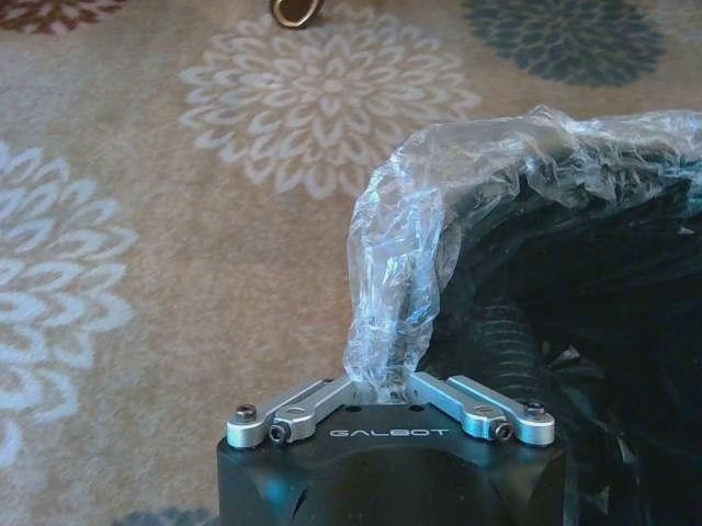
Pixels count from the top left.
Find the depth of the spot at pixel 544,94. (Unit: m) Maybe 0.695m.
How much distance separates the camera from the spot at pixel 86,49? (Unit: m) That's 0.666m.
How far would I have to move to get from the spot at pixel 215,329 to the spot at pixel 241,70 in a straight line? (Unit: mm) Roughly 429mm.
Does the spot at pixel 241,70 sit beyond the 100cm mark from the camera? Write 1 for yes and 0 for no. 0
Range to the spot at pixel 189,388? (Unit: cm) Its depth is about 42.7cm.
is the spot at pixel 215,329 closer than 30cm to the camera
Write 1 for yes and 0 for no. 0
